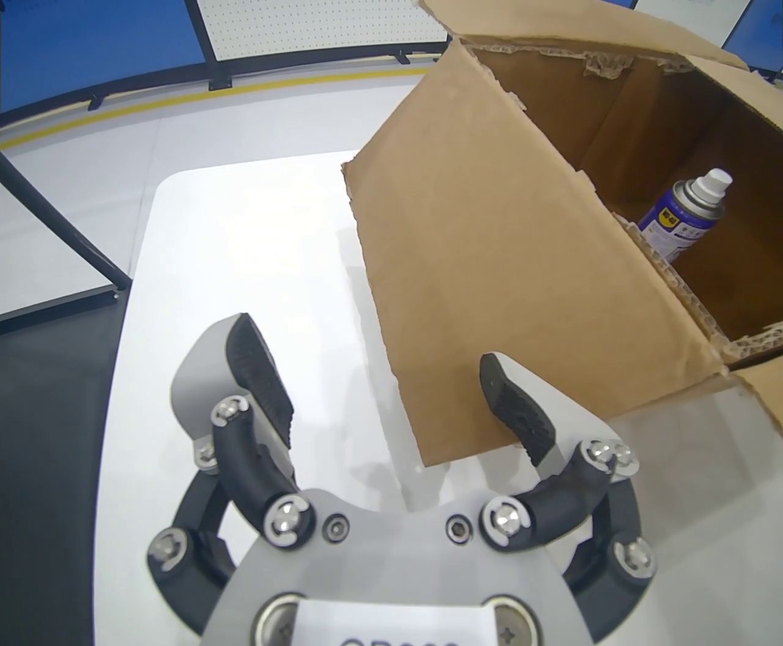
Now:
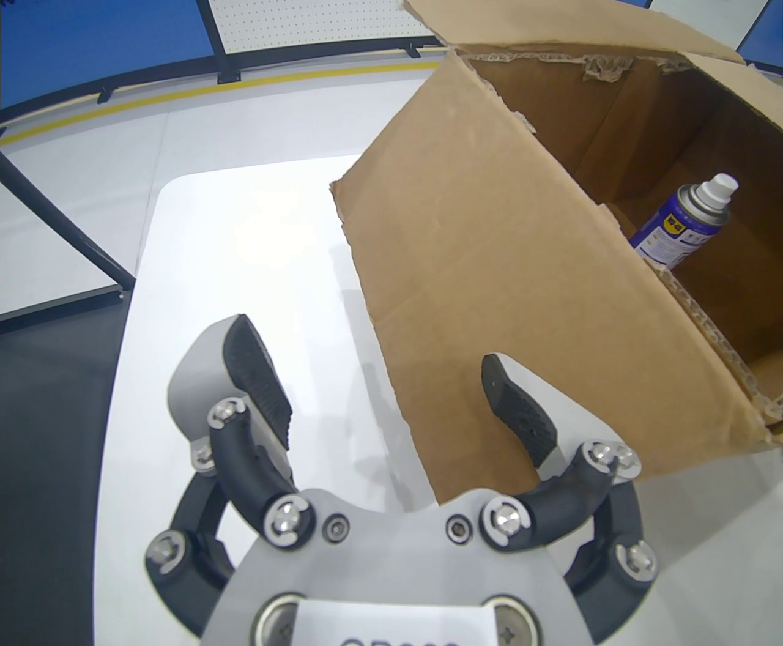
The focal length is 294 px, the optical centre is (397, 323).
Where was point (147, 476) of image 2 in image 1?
[151, 461]
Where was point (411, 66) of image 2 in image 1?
[402, 72]
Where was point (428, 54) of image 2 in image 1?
[417, 60]
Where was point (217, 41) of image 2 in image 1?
[208, 48]
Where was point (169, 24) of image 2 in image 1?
[160, 32]
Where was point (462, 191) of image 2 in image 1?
[458, 172]
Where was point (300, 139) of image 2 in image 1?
[292, 143]
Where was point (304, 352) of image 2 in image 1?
[306, 339]
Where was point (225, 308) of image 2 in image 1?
[226, 298]
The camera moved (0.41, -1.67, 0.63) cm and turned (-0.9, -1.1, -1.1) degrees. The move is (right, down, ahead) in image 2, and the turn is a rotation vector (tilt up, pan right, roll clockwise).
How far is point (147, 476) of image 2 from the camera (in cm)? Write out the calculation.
Same point in image 1: (151, 461)
Lens distortion: too large to triangulate
Depth ≈ 19.7 cm
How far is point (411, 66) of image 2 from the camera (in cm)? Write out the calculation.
Same point in image 1: (402, 72)
Lens distortion: too large to triangulate
Depth ≈ 173.5 cm
